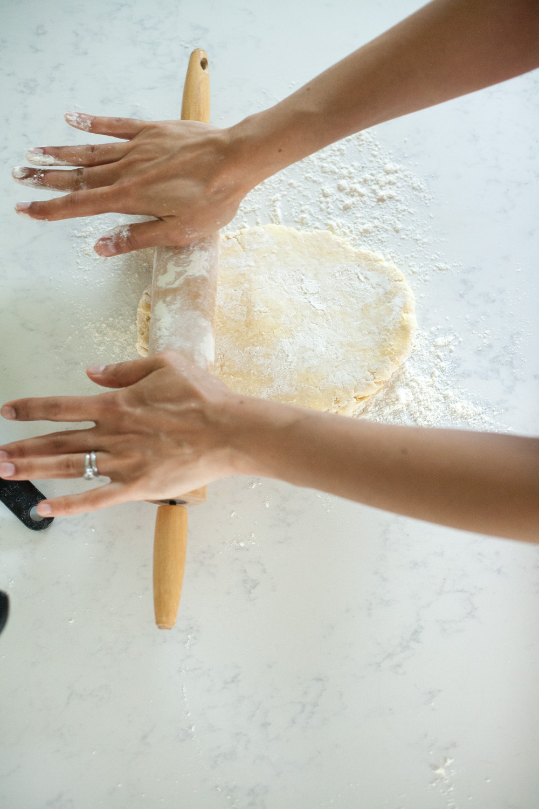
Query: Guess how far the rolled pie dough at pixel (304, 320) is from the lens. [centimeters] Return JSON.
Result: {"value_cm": 55.6}
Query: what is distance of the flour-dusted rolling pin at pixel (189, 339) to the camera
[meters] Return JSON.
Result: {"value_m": 0.501}
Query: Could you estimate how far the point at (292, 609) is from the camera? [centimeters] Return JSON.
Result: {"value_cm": 54.5}
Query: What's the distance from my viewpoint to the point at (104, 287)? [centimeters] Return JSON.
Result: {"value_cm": 59.5}
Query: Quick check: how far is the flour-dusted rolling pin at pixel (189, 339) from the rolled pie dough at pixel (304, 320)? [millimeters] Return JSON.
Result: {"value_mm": 101}
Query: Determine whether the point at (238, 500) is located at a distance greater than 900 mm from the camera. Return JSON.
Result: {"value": false}
